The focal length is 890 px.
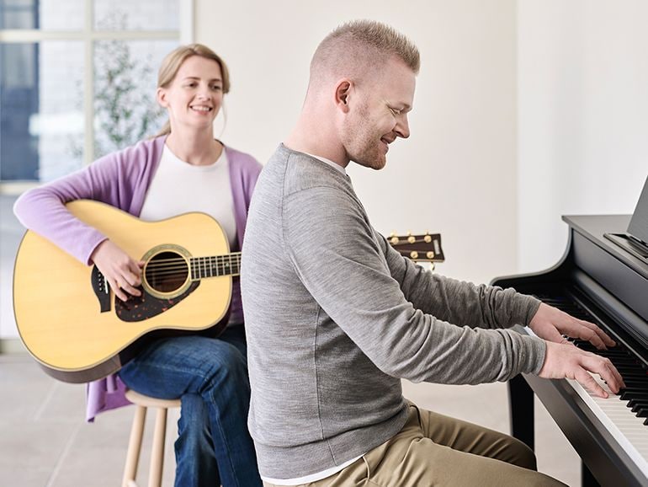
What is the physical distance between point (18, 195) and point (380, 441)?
124 inches

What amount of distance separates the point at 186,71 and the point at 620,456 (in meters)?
1.72

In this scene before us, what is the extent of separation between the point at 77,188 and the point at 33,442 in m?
1.18

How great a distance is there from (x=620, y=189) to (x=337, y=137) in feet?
5.48

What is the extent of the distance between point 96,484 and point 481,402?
1554mm

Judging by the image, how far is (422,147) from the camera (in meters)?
4.10

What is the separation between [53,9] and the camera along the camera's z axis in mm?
4164

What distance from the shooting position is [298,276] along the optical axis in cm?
149

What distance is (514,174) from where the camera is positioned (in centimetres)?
412

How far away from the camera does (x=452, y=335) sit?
145 centimetres

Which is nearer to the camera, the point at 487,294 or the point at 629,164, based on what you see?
the point at 487,294

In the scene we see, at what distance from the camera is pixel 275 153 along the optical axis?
1583 millimetres

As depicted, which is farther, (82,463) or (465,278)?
(465,278)

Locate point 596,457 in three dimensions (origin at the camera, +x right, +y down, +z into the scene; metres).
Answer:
(0.43, 0.34, 1.42)

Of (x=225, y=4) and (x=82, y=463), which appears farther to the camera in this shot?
(x=225, y=4)

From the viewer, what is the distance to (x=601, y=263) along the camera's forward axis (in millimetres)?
1997

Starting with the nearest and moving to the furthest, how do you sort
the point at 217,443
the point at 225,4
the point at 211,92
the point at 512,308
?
1. the point at 512,308
2. the point at 217,443
3. the point at 211,92
4. the point at 225,4

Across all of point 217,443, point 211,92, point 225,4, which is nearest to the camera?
point 217,443

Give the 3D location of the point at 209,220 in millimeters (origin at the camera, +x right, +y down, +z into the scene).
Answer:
(-311, -63, 2438)

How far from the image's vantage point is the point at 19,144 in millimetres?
4238

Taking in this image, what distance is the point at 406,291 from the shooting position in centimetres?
184

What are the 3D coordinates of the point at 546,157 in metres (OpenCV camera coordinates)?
(0.92, -0.35, 3.70)

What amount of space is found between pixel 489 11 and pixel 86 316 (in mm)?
2523
